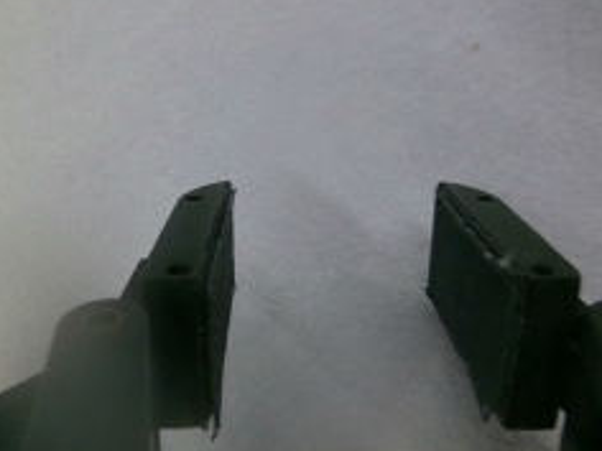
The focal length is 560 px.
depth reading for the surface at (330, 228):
139 mm
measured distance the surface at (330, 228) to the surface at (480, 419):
54 mm
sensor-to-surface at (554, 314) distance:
71 mm
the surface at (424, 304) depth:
127 mm
